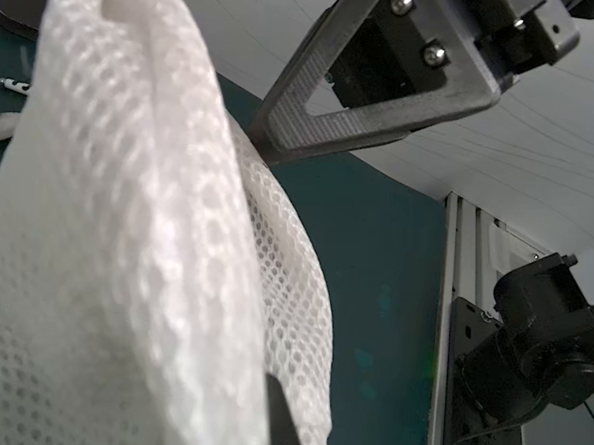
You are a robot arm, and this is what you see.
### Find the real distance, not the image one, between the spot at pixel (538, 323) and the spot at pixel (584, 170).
~34.4 centimeters

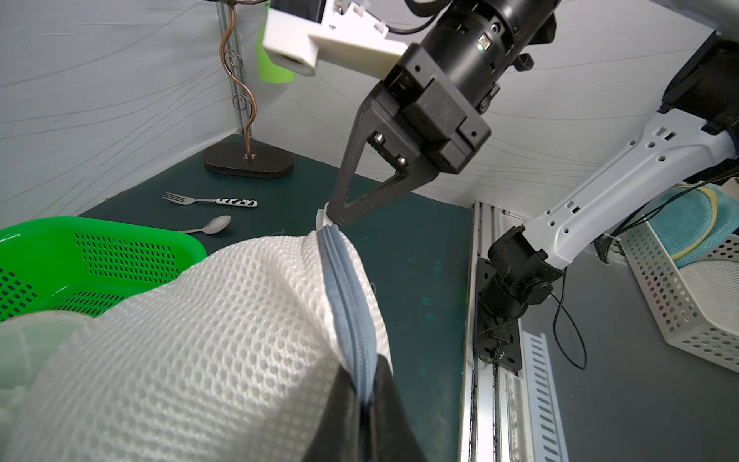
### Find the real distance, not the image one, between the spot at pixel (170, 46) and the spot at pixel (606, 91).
~89.5 centimeters

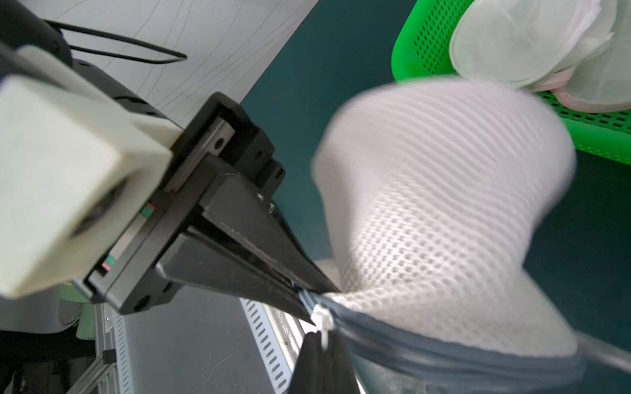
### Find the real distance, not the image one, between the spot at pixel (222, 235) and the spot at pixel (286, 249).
~3.1 centimeters

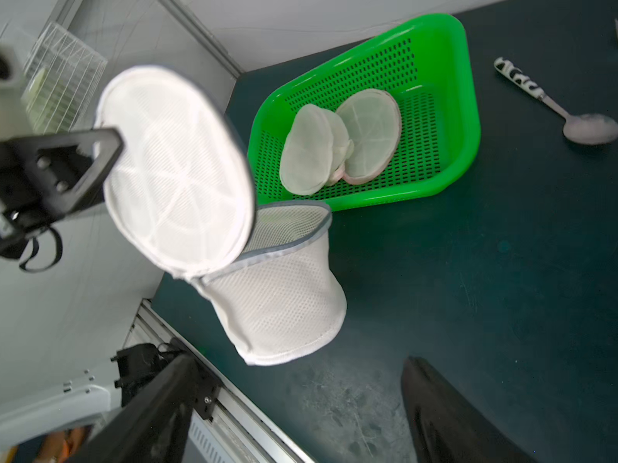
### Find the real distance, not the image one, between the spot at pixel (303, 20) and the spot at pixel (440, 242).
~55.4 centimeters

